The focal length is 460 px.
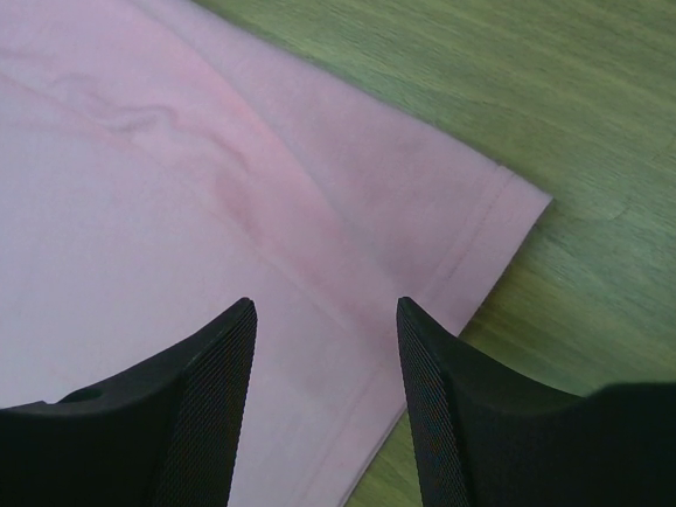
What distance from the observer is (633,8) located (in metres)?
0.166

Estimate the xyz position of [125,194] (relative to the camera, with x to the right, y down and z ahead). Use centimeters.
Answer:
(-11.7, -3.2, 25.3)

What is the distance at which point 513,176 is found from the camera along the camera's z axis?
0.581 ft

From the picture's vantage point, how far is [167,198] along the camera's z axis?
9.59 inches

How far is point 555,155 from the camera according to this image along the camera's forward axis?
180 mm

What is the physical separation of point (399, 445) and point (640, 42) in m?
0.192

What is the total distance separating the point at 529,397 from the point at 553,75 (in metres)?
0.151

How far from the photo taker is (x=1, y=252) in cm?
29.3

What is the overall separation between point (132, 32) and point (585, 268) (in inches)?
9.61

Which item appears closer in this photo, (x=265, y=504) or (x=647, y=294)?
(x=647, y=294)

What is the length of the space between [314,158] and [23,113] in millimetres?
192

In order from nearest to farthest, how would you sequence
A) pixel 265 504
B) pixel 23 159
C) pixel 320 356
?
pixel 320 356 → pixel 265 504 → pixel 23 159

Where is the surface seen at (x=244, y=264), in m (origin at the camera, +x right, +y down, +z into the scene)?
(-0.047, 0.006, 0.231)

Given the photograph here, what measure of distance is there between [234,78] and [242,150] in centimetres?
3.3

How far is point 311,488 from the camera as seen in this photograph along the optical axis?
0.763 feet

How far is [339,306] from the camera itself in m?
0.217

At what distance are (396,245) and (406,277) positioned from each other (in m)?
0.015

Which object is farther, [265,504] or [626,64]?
[265,504]

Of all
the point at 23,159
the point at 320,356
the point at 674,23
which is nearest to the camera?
the point at 674,23

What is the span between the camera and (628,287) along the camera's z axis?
0.176 metres

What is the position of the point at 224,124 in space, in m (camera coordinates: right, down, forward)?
(-0.056, -0.064, 0.227)

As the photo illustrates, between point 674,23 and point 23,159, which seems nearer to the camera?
point 674,23

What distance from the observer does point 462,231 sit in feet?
0.630
